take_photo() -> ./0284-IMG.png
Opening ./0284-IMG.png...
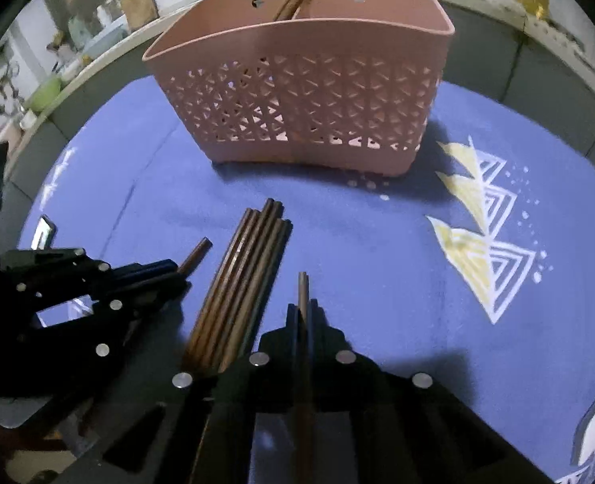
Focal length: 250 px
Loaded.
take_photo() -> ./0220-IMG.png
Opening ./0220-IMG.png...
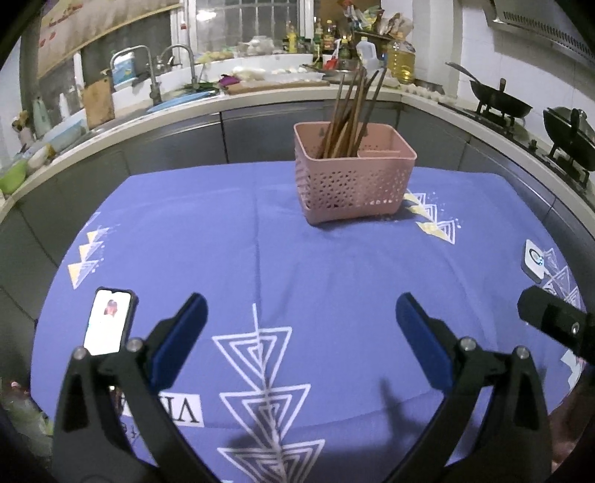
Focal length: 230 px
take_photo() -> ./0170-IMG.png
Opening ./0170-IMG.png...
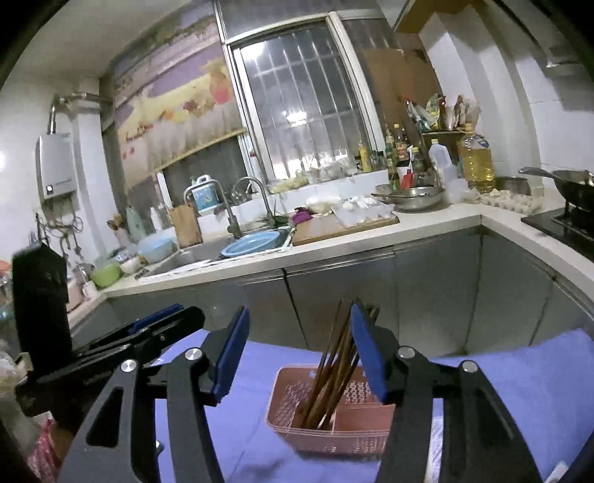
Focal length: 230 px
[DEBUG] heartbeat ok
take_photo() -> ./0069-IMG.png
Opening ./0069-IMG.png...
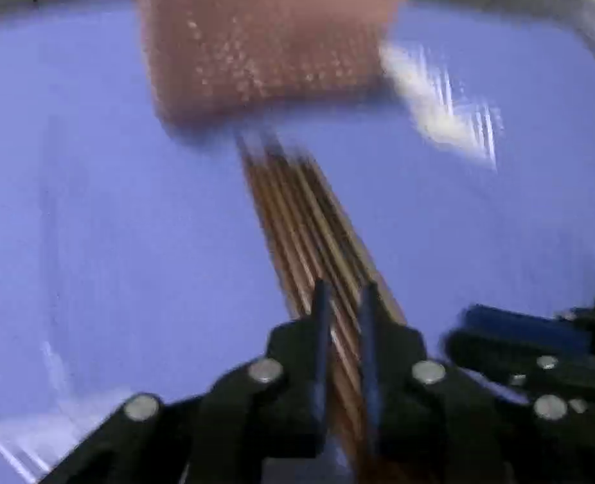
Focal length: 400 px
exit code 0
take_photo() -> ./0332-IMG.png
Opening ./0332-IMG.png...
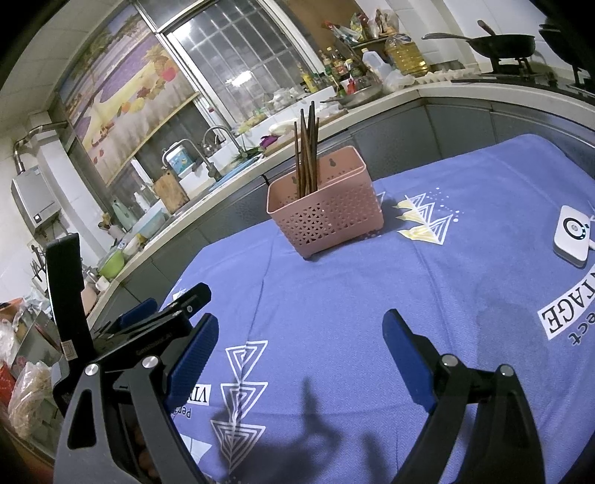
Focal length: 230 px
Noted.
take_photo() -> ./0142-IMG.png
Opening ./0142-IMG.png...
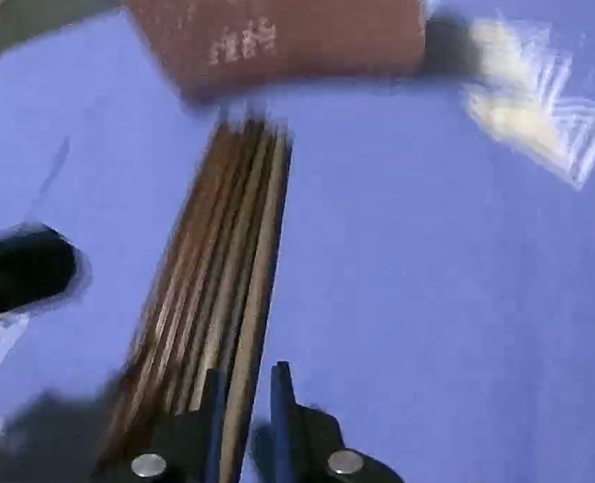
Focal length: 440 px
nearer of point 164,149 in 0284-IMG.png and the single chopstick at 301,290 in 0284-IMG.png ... the single chopstick at 301,290 in 0284-IMG.png
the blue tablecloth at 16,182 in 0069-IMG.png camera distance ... 19.1 cm
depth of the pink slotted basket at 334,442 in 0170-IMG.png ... 20.6 cm
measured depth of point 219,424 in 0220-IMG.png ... 15.0 cm
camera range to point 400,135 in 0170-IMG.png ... 105.2 cm
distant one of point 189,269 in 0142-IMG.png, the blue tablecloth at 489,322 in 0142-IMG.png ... point 189,269 in 0142-IMG.png
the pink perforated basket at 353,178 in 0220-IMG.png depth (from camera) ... 29.0 cm
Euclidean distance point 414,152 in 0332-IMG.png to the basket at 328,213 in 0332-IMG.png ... 76.6 cm
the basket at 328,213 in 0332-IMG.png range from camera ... 33.7 cm
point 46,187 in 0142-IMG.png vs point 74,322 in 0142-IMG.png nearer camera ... point 74,322 in 0142-IMG.png
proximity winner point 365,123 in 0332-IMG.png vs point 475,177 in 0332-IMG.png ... point 475,177 in 0332-IMG.png
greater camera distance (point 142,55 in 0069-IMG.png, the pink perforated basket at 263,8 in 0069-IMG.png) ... point 142,55 in 0069-IMG.png
